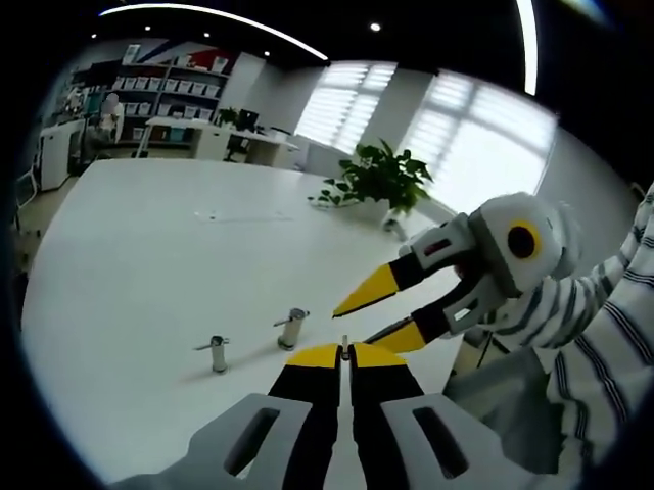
the spot at pixel 502,268 camera depth ... 0.13 meters
nearer to lens (the spot at pixel 449,113 / the spot at pixel 326,64) ... The spot at pixel 449,113
camera range to the spot at pixel 269,146 ... 2.96 meters
shallower of the spot at pixel 424,256 and the spot at pixel 294,195 ... The spot at pixel 424,256
sensor-to-spot at pixel 292,133 distance ... 3.90 meters
